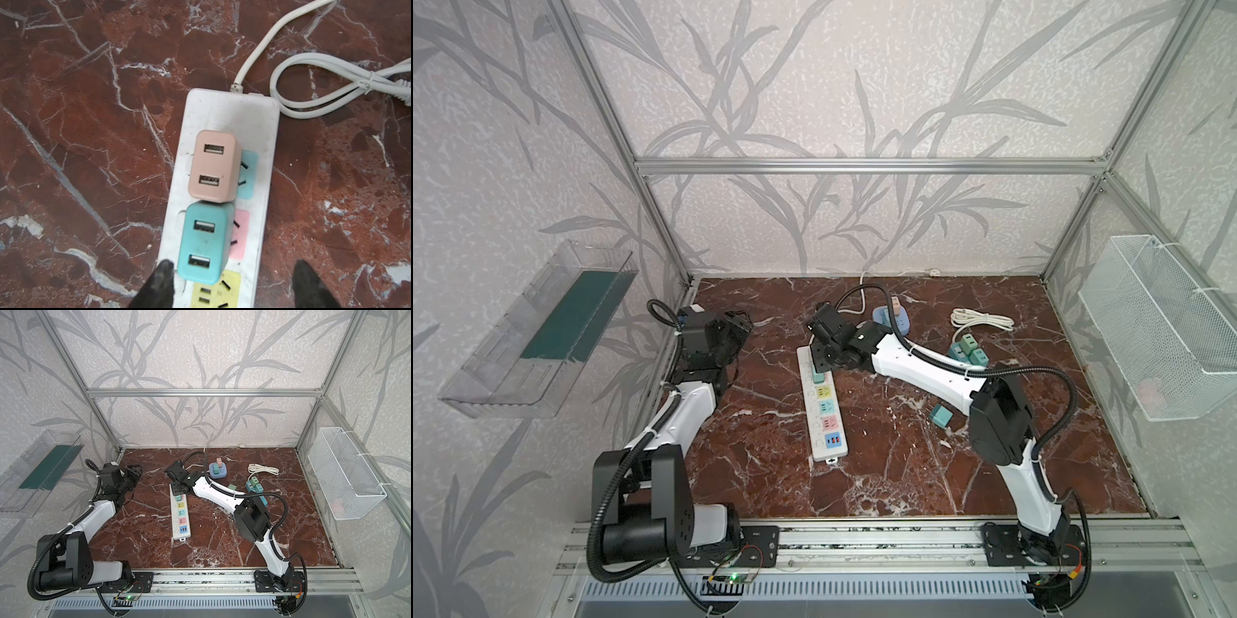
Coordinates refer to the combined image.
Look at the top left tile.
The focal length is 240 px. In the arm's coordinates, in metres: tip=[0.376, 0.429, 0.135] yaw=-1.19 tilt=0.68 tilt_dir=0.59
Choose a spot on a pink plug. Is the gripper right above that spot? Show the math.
Pink plug: pixel (213, 165)
Going straight down, the gripper lands at: (248, 230)
Offset right in the image ≈ -0.015 m
Offset up in the image ≈ 0.043 m
Image right, in the arm's axes = (cos(yaw), sin(yaw)) = (cos(-1.19), sin(-1.19)) = (0.372, -0.928)
Image up, in the arm's axes = (-sin(yaw), cos(yaw)) = (0.928, 0.372)
Move = offset right * image right + offset up * image up = -0.015 * (0.372, -0.928) + 0.043 * (0.928, 0.372) = (0.034, 0.030) m
Goal = tip + move = (0.376, 0.429) + (0.034, 0.030) = (0.410, 0.459) m
Distance to move = sqrt(0.034^2 + 0.030^2) = 0.045 m
Lined up (within 0.02 m)? 0.045 >= 0.02, so no
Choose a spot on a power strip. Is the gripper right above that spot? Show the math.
Power strip: pixel (231, 108)
Going straight down, the gripper lands at: (248, 230)
Offset right in the image ≈ -0.012 m
Offset up in the image ≈ 0.089 m
Image right, in the arm's axes = (cos(yaw), sin(yaw)) = (cos(-1.19), sin(-1.19)) = (0.372, -0.928)
Image up, in the arm's axes = (-sin(yaw), cos(yaw)) = (0.928, 0.372)
Move = offset right * image right + offset up * image up = -0.012 * (0.372, -0.928) + 0.089 * (0.928, 0.372) = (0.078, 0.044) m
Goal = tip + move = (0.376, 0.429) + (0.078, 0.044) = (0.454, 0.473) m
Distance to move = sqrt(0.078^2 + 0.044^2) = 0.090 m
Lined up (within 0.02 m)? 0.090 >= 0.02, so no
